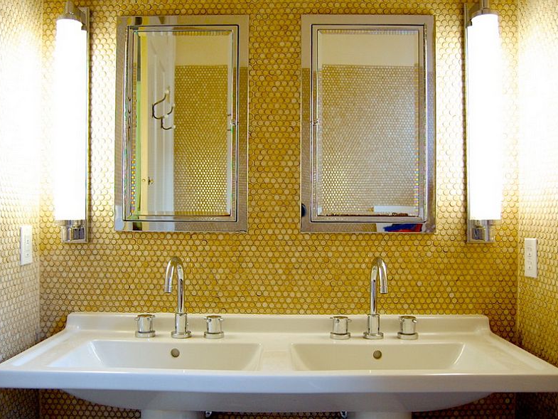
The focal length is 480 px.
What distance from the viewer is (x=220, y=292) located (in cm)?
158

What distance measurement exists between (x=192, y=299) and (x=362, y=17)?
1074mm

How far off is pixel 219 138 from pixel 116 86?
39cm

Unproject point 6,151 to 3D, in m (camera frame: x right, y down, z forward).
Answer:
(-0.79, -0.17, 1.37)

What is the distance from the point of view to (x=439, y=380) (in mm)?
1150

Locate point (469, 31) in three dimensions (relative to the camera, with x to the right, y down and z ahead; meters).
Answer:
(0.61, -0.57, 1.56)

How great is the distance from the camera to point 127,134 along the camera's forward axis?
1574 mm

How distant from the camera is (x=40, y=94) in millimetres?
1566

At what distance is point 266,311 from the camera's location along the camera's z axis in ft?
5.18

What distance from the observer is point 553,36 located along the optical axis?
1.39 m

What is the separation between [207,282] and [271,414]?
47 centimetres

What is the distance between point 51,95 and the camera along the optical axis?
158 centimetres

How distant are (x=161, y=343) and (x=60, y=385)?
36 centimetres

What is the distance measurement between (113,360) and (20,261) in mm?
416

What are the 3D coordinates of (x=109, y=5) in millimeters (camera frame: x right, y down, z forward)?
(-565, -679, 1585)

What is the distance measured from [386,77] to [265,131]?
433 mm

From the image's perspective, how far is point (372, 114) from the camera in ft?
5.18

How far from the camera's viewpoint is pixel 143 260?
5.18ft
